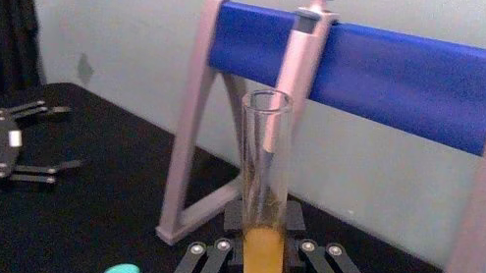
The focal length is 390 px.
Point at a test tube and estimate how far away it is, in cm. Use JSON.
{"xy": [265, 148], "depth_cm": 12.3}
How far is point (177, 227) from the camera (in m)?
0.439
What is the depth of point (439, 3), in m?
0.359
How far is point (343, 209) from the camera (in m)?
0.492
